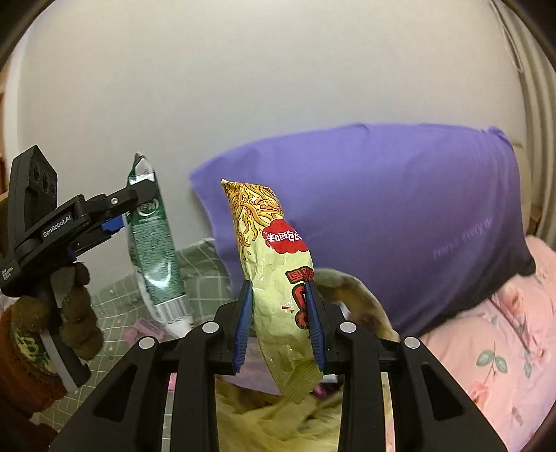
> The surface at (348, 231) and the surface at (291, 134): distance (inches)? Answer in JSON.
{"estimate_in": 8.4}
> The surface at (217, 125) — depth (inches)? Answer in JSON.
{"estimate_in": 14.2}
> Give the 3D distance separating the surface at (129, 214) and the surface at (350, 60). Use inches. Answer in JSON.
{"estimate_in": 19.0}
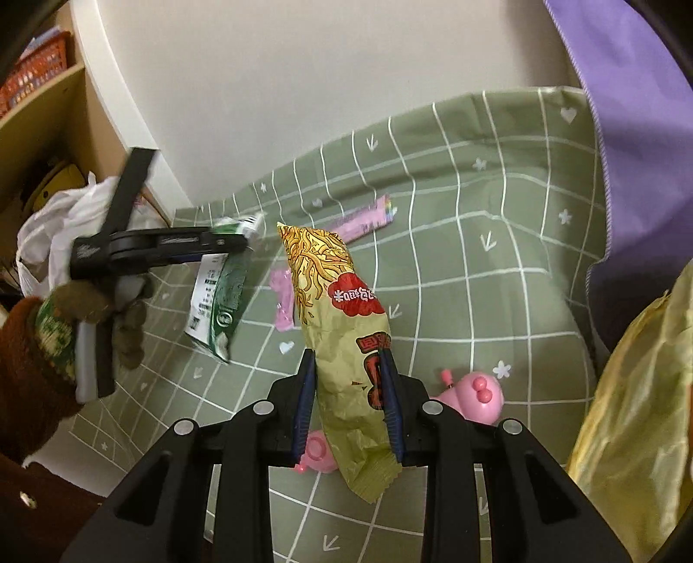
> The surface at (418, 176) and the surface at (273, 83): distance (inches)? Answer in JSON.
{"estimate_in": 7.9}
> The surface at (191, 211) — depth (inches)? Answer in JSON.
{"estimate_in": 17.2}
> Give the 3D distance separating the surface at (191, 211) and the surface at (496, 277). Use inches. Answer in JSON.
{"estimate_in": 19.9}
